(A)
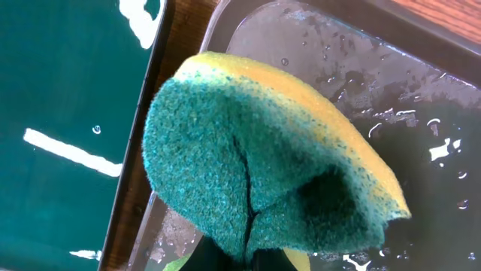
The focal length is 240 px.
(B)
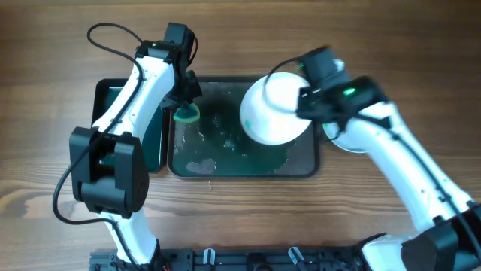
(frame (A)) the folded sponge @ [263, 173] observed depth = 6 centimeters
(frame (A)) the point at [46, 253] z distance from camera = 20 centimeters
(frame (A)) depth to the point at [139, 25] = 14 centimeters
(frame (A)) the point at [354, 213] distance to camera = 6 centimeters
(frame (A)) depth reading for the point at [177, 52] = 15 centimeters
